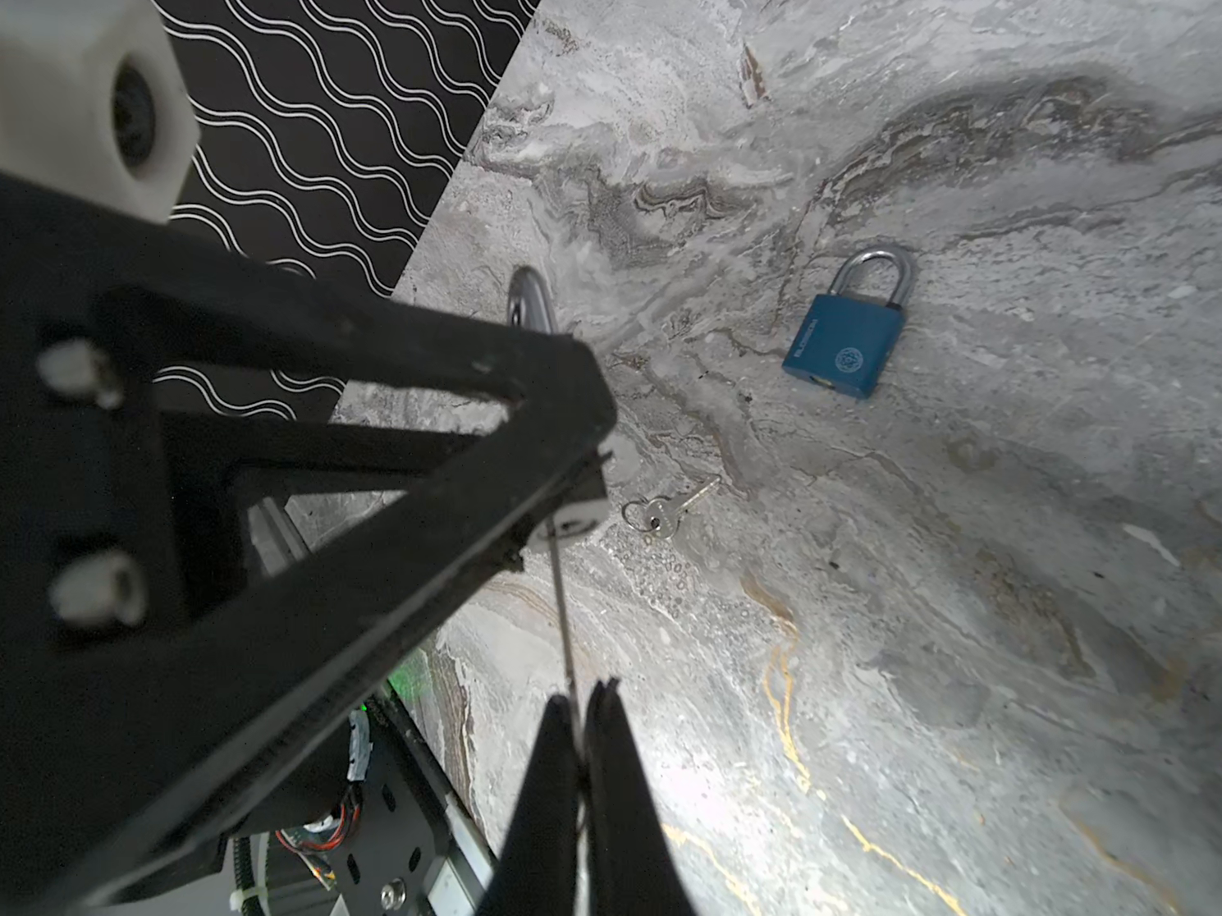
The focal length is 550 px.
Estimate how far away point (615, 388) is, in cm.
31.4
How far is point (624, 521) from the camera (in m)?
0.28
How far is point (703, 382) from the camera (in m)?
0.28
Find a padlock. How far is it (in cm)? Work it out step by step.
Position in the image: (842, 346)
Edge pixels: (817, 297), (898, 335)
Apparent span = √((898 - 817)² + (335 - 297)²) = 89 px
Real span ≈ 3.6 cm
Distance = focal length · real span / apparent span = 550 · 3.6 / 89 = 22.2 cm
